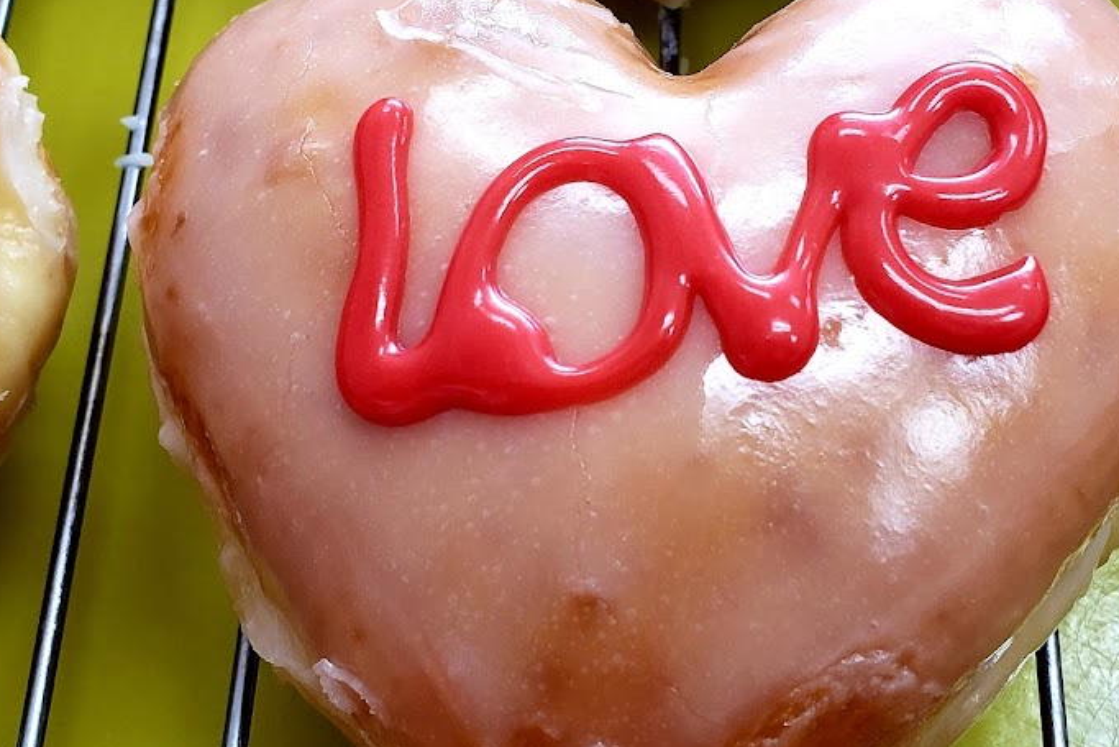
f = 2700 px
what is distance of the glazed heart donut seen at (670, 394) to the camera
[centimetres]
Around 23.9 centimetres.

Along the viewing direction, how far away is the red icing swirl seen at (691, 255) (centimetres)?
The depth is 24.1 centimetres.

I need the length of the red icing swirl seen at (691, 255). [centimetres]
around 6.3 centimetres

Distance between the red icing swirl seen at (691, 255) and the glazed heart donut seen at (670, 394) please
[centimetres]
About 1.3 centimetres.

